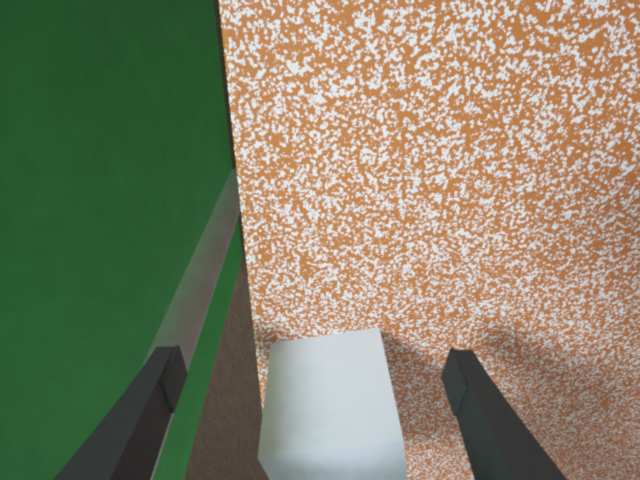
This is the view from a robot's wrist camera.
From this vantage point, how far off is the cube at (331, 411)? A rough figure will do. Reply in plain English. Seen from the camera, the cube at (331, 411) lies at a depth of 140 millimetres.
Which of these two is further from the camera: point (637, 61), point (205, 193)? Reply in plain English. Of point (637, 61) and point (205, 193), the more remote from the camera is point (205, 193).
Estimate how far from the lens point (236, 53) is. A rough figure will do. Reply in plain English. The depth at point (236, 53) is 106 millimetres.
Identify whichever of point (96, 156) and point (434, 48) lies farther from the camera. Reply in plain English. In terms of distance to the camera, between point (96, 156) and point (434, 48) the larger belongs to point (96, 156).
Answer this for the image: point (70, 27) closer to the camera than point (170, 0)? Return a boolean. True
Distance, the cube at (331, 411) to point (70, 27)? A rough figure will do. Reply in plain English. The distance of the cube at (331, 411) from point (70, 27) is about 412 millimetres.
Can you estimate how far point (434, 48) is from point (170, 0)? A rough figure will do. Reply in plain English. The distance from point (170, 0) to point (434, 48) is 647 millimetres.
